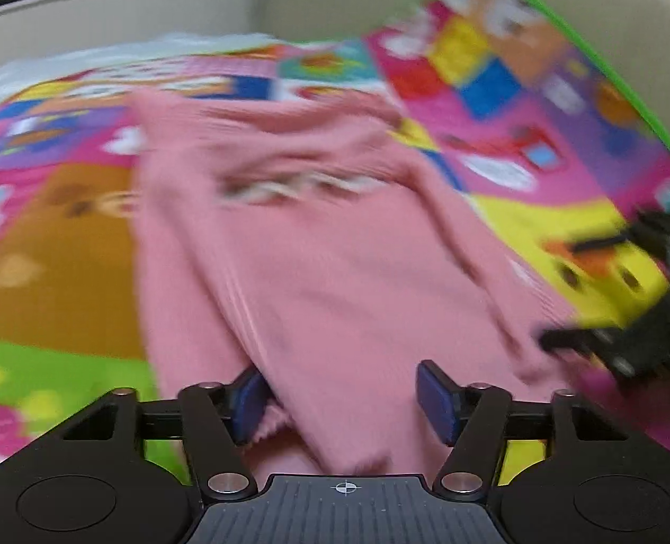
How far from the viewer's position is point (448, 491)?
59 mm

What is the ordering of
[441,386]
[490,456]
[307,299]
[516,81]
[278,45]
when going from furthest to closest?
[278,45] > [516,81] > [307,299] > [441,386] > [490,456]

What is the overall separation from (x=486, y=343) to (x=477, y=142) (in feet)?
1.239

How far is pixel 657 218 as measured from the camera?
22.1cm

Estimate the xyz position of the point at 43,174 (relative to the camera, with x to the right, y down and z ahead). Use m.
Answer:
(-0.256, -0.086, 0.271)

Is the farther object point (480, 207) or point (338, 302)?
point (480, 207)

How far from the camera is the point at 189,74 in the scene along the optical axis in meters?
0.603

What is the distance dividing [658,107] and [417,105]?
35.7cm

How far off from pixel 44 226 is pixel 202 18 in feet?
6.859

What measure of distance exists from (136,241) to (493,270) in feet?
0.726

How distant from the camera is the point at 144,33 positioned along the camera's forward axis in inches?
64.70

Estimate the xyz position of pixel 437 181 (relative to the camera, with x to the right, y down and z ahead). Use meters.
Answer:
(0.082, -0.073, 0.307)

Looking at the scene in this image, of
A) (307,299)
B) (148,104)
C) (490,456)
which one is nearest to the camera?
(490,456)

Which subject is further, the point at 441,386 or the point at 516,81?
the point at 516,81

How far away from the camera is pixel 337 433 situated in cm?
13.4

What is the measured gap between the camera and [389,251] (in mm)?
230

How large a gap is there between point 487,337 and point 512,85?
452 millimetres

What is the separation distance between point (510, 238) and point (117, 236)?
11.68 inches

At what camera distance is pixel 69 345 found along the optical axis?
0.518ft

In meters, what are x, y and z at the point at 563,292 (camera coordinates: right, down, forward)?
(0.173, 0.015, 0.266)

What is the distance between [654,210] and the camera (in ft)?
0.758

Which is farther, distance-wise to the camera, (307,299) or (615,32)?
(615,32)

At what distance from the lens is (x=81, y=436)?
2.88 inches
